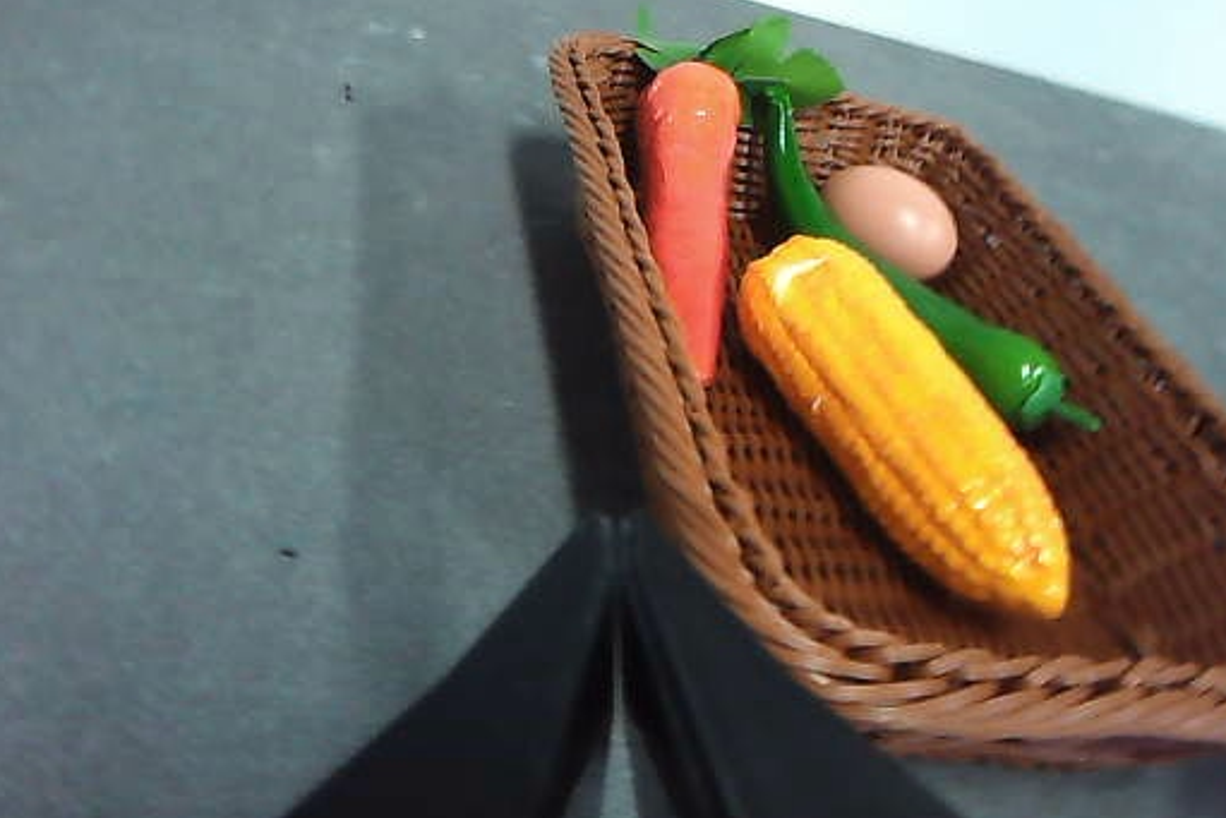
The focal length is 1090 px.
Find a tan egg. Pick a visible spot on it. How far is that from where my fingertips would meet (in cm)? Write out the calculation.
Where the fingertips would meet: at (626, 541), depth ~ 12.3 cm
Tan egg: at (891, 217), depth ~ 42.1 cm
Ahead = object depth - fingertip depth = 42.1 - 12.3 = 29.8 cm
Right of the fingertips ~ 10.5 cm
Down from the fingertips ~ -5.4 cm
Distance = sqrt(ahead**2 + right**2 + down**2) = sqrt(29.8**2 + 10.5**2 + (-5.4)**2) = 32.1 cm
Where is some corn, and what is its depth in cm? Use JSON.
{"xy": [905, 420], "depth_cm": 29.5}
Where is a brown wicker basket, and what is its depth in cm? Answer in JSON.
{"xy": [1176, 492], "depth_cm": 32.5}
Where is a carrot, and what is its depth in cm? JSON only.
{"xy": [687, 193], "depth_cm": 36.6}
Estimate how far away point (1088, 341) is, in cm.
37.3
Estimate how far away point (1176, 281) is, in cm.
58.6
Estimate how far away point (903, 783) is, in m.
0.072
